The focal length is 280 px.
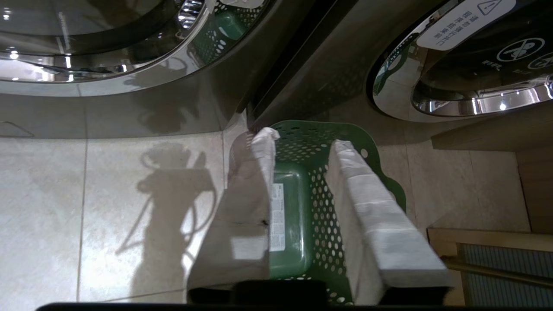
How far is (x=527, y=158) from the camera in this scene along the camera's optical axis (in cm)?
120.0

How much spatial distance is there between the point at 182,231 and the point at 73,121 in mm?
352

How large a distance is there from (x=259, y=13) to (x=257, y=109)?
1.059ft

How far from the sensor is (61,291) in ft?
2.016

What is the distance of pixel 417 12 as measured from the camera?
1.077ft

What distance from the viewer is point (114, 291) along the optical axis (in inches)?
25.43

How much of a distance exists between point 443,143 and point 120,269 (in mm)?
1110

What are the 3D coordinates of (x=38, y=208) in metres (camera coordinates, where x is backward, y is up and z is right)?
(-0.630, -0.115, -0.542)

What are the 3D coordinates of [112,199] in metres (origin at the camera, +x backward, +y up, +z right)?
(-0.683, -0.101, -0.404)

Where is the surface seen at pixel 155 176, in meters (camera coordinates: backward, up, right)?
(-0.725, -0.048, -0.315)

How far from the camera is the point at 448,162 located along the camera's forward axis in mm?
1085

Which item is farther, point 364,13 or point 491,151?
point 491,151

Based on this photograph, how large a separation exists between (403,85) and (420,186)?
62.8cm

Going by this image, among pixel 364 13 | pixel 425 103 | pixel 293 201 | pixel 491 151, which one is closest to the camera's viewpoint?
pixel 364 13

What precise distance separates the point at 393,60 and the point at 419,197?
28.74 inches

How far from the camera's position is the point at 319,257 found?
0.756 m

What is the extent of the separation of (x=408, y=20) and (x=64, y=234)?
0.794 m

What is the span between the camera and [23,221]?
61.7cm

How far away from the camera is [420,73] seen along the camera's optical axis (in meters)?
0.473

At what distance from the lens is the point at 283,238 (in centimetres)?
80.3

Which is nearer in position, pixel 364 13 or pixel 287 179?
pixel 364 13

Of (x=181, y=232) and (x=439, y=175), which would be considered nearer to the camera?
(x=181, y=232)

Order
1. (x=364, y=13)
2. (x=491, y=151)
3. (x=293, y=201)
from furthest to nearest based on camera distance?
(x=491, y=151) > (x=293, y=201) > (x=364, y=13)
